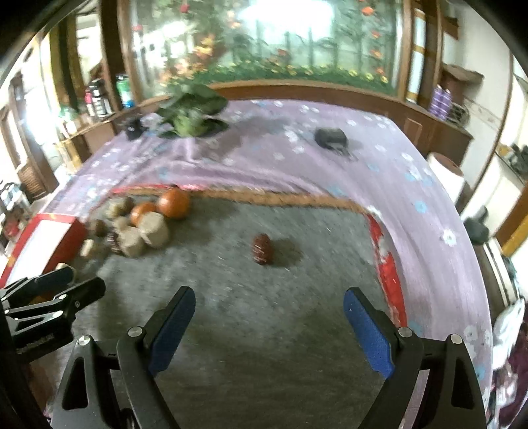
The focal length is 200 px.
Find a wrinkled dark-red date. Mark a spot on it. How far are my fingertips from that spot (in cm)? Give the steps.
Where the fingertips would meet: at (268, 290), depth ~ 12.9 cm
Wrinkled dark-red date: at (262, 249), depth ~ 16.4 cm
Ahead = object depth - fingertip depth = 16.4 - 12.9 = 3.5 cm
Right of the fingertips ~ -0.4 cm
Down from the fingertips ~ -2.5 cm
Distance = sqrt(ahead**2 + right**2 + down**2) = sqrt(3.5**2 + (-0.4)**2 + (-2.5)**2) = 4.3 cm
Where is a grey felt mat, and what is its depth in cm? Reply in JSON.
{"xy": [231, 296], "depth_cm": 15.4}
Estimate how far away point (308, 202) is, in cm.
20.4
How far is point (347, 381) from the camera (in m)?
0.10
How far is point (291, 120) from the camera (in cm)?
40.3
